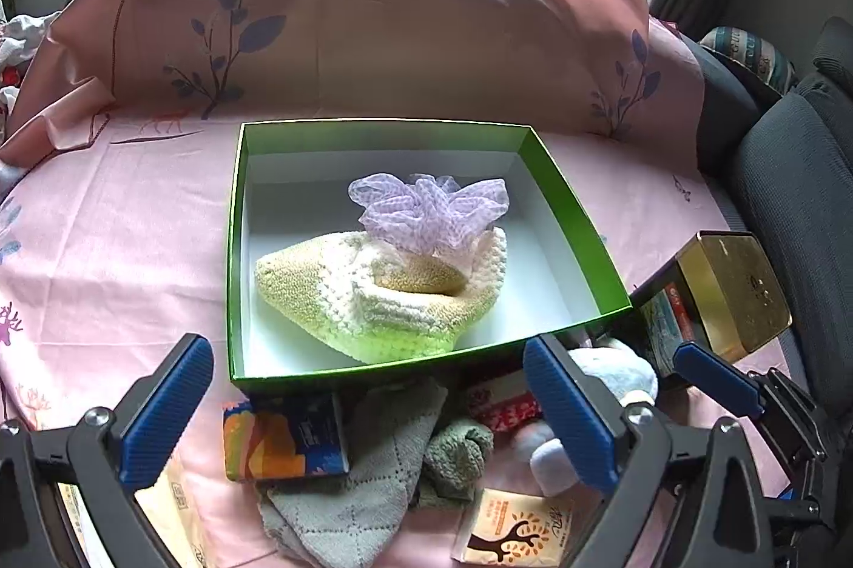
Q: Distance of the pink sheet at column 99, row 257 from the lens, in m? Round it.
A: 0.25 m
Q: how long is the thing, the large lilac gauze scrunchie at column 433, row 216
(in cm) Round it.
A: 9 cm
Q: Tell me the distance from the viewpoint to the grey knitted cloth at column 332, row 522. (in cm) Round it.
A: 16 cm
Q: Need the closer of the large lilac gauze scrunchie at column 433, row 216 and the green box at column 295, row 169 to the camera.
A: the large lilac gauze scrunchie
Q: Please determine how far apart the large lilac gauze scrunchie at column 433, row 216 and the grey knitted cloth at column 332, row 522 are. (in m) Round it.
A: 0.20 m
